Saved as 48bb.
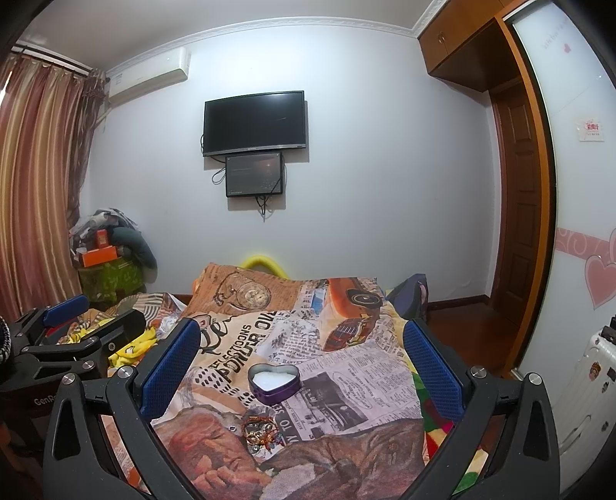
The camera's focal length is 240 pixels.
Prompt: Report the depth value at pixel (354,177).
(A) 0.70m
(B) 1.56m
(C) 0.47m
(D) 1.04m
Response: B

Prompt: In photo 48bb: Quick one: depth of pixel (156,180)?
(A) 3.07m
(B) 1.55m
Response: B

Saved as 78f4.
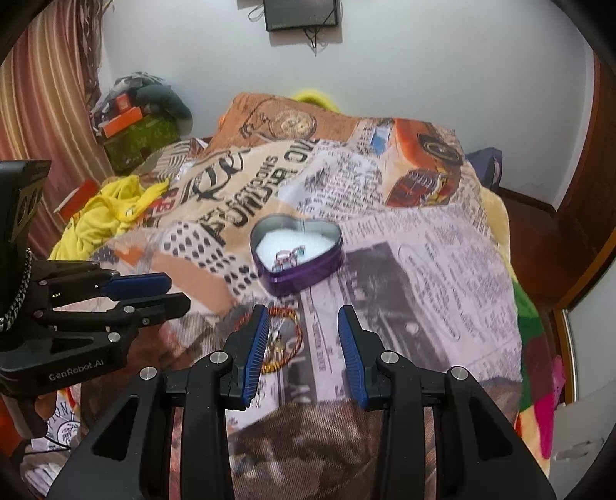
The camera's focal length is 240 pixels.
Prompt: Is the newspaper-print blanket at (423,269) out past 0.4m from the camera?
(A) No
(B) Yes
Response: A

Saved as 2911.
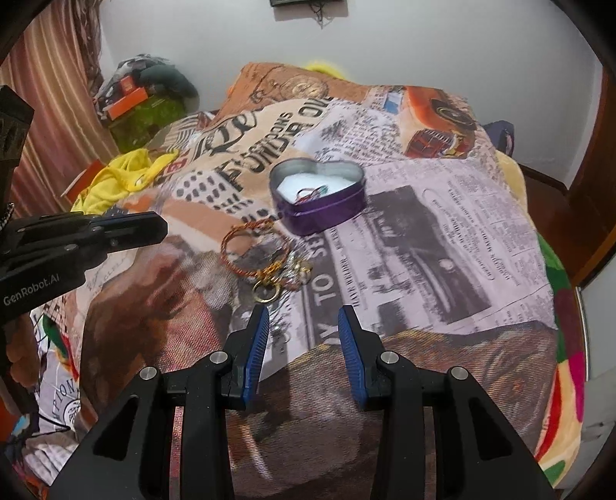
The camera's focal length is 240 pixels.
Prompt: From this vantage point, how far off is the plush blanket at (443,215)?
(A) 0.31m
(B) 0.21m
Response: B

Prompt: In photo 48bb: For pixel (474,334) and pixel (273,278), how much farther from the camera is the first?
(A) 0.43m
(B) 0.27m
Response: B

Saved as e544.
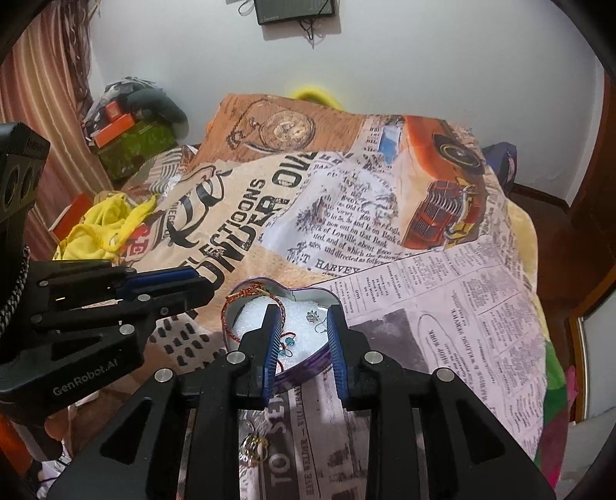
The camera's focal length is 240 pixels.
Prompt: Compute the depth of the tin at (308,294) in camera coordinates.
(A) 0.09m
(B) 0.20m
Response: B

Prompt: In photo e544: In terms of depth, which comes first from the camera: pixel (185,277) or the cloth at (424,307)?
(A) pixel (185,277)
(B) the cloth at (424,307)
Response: A

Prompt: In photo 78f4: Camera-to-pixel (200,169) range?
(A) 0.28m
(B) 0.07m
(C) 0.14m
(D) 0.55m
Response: D

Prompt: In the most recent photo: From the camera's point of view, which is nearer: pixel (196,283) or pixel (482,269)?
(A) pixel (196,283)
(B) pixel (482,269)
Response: A

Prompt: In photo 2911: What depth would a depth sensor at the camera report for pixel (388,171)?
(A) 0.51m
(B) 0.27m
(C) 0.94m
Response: B

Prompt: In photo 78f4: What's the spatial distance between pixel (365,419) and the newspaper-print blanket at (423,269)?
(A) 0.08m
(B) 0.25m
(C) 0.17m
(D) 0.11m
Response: C

